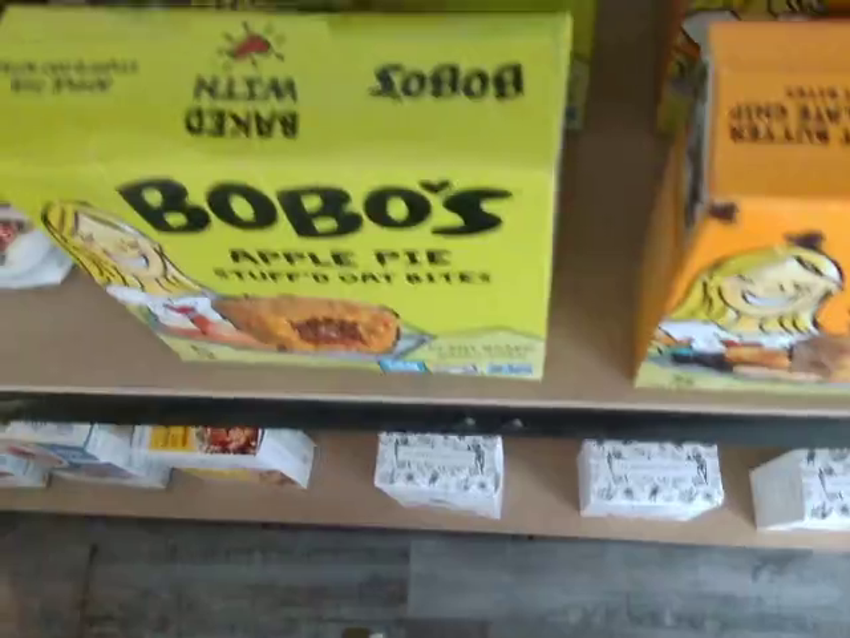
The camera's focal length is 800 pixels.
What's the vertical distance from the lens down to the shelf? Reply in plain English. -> The camera is 32.2 centimetres above the shelf.
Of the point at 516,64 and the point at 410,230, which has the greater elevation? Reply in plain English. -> The one that's higher is the point at 516,64.
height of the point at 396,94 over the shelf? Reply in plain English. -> Relative to the shelf, the height of the point at 396,94 is 15.5 centimetres.
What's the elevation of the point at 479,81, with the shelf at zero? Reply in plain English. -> Measured up from the shelf, the point at 479,81 is at 15.5 centimetres.
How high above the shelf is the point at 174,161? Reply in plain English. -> The point at 174,161 is 15.3 centimetres above the shelf.
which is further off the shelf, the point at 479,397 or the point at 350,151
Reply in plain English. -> The one that's higher is the point at 350,151.
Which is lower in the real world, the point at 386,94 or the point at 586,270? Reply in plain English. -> Of the point at 386,94 and the point at 586,270, the point at 586,270 is lower.
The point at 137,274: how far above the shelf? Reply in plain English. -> The point at 137,274 is 9.0 centimetres above the shelf.
